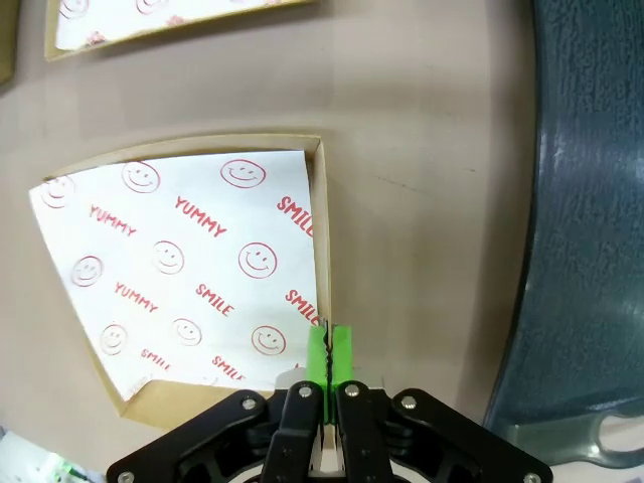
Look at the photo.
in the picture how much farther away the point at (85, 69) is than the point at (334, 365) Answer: Around 0.9 inches
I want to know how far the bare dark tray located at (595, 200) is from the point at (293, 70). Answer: Around 5.7 inches
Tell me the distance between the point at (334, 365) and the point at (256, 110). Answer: Around 4.1 inches
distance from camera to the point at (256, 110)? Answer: Around 5.6 inches
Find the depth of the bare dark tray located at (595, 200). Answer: Around 5.2 inches
